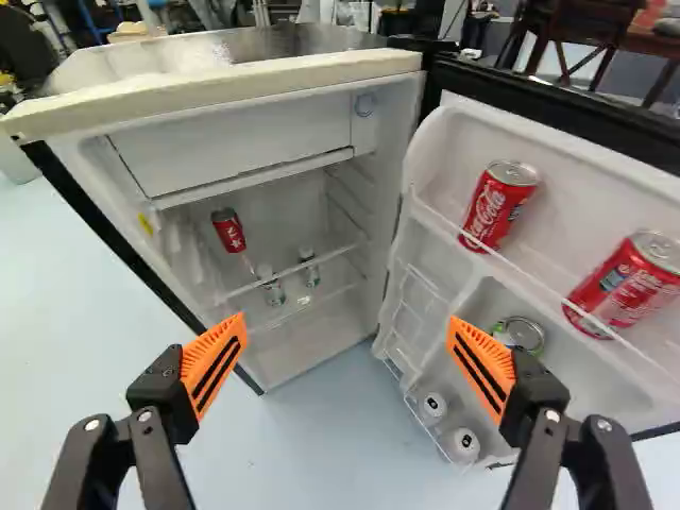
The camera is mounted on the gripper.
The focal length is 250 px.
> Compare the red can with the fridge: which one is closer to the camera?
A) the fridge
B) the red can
A) the fridge
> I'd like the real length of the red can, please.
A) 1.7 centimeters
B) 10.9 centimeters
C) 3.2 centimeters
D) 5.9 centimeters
B) 10.9 centimeters
